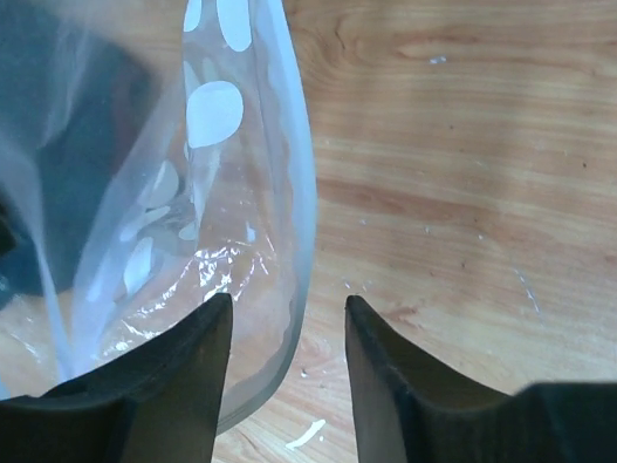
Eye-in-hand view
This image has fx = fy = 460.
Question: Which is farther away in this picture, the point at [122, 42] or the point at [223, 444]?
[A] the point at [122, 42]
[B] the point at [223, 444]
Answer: A

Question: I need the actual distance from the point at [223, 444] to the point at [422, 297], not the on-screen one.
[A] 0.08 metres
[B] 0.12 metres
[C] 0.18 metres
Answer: C

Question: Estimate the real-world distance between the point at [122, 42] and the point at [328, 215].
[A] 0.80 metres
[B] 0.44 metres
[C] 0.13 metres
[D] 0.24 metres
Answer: D

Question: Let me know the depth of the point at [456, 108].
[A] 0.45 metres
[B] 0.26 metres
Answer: B

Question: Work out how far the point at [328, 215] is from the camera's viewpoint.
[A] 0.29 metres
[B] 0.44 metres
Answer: A

